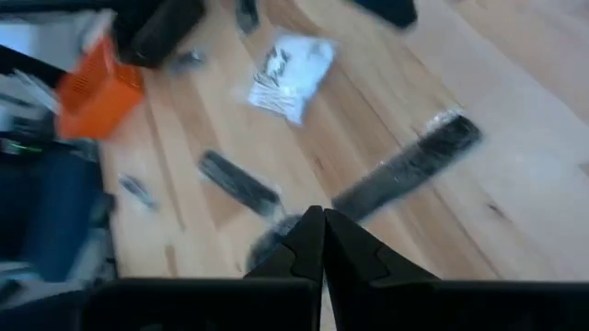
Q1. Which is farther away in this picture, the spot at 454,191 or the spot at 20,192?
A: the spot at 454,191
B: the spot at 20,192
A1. B

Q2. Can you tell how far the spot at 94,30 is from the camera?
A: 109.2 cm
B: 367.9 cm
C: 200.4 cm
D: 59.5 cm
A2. D

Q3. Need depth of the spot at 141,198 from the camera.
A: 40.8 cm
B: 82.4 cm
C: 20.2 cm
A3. A

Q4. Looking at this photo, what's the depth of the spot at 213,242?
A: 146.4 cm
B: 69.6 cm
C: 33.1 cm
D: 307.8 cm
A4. C

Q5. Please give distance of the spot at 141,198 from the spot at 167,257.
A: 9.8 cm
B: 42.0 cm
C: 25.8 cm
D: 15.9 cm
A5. A

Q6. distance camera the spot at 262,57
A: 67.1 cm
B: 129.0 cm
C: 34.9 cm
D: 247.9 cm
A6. C

